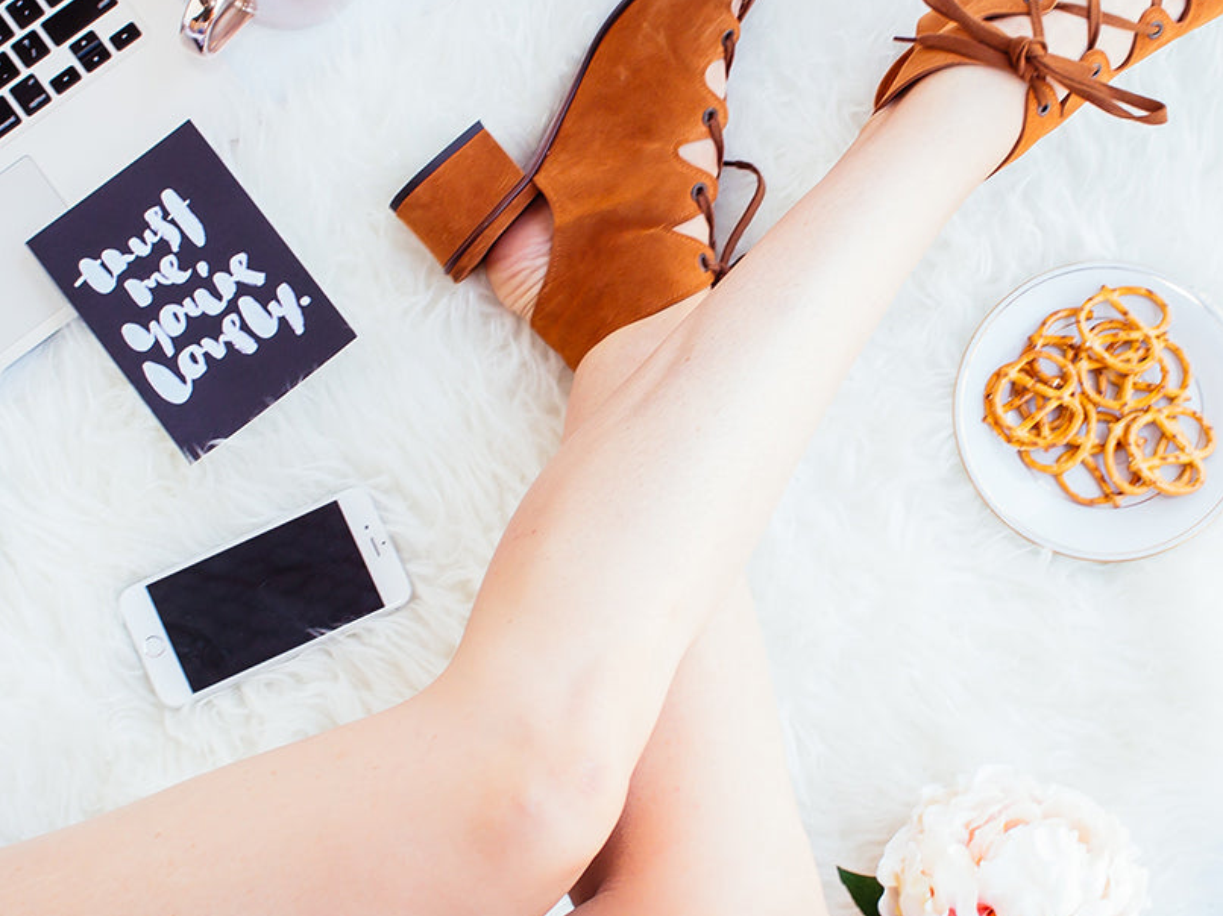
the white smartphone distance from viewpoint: 719 millimetres
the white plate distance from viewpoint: 747 millimetres
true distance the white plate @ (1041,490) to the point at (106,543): 475 millimetres
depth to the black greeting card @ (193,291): 706 millimetres
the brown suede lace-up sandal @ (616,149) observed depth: 753 millimetres
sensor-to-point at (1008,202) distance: 764 millimetres
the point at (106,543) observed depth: 718 millimetres
